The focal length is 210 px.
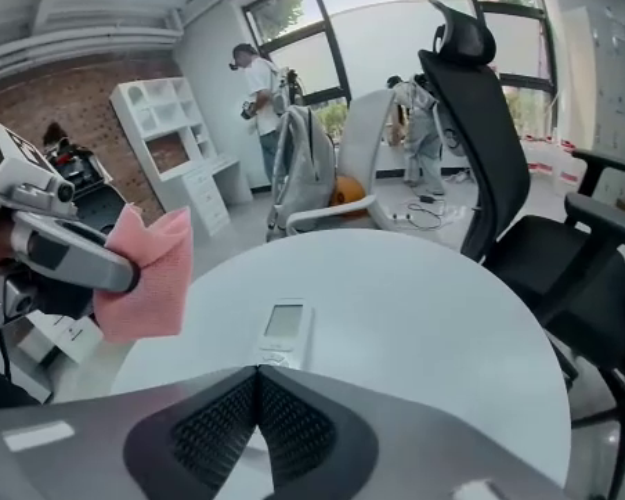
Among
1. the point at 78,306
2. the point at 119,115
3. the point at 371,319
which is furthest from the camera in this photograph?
the point at 119,115

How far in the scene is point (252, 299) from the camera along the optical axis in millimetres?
267

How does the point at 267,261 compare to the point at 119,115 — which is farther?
the point at 119,115

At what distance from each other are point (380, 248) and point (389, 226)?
19.91 inches

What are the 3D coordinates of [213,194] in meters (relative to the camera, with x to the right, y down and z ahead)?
(-1.098, -0.653, 2.172)

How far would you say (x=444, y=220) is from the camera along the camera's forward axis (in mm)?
1610

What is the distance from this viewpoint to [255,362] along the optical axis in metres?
0.188

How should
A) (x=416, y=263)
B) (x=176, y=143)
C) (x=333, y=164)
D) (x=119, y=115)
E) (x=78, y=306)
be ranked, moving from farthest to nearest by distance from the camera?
(x=176, y=143) → (x=119, y=115) → (x=333, y=164) → (x=416, y=263) → (x=78, y=306)

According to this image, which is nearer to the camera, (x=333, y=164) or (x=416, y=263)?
(x=416, y=263)

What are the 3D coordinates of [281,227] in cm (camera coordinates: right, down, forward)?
(-11.8, -8.6, 80.1)

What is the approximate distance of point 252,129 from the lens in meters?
2.481

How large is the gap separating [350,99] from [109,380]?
3697 millimetres

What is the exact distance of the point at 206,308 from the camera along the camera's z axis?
266 mm

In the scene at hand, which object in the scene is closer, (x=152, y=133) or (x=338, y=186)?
(x=338, y=186)

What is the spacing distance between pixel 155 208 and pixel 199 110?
152.3 cm

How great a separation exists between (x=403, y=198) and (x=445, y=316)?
2.017 meters

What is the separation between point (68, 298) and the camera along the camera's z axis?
0.324 feet

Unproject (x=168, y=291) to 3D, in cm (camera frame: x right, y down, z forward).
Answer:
(-11.0, 3.1, 13.4)

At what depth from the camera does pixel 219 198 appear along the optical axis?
2248 mm

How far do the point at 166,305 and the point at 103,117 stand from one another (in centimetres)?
276.5

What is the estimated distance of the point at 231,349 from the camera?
205mm

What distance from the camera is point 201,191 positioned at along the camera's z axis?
2001 mm

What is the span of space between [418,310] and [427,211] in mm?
1803
